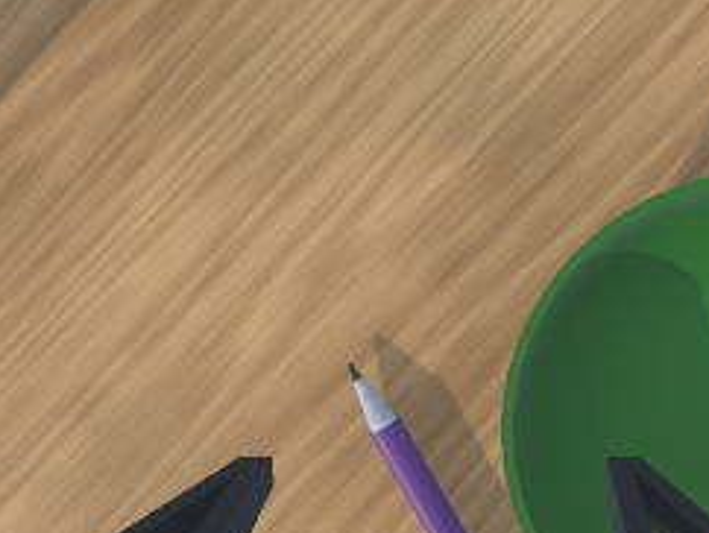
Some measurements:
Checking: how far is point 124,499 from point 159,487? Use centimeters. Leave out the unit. 1.1
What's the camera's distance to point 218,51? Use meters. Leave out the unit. 0.269
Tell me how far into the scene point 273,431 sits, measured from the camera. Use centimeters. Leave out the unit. 28.7
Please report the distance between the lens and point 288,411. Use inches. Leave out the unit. 11.2
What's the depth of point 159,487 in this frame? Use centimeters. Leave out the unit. 29.6
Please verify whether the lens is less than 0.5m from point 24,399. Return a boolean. true
